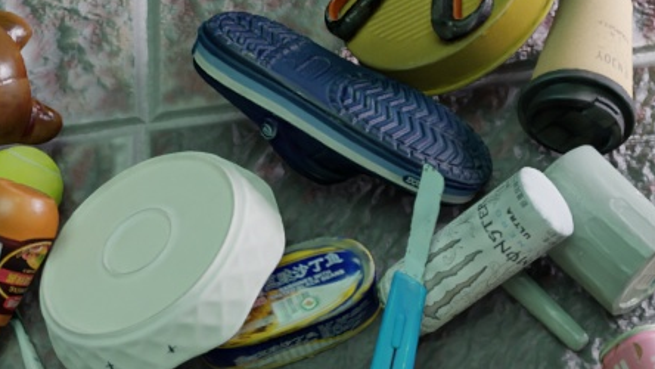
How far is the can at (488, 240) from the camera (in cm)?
98.2
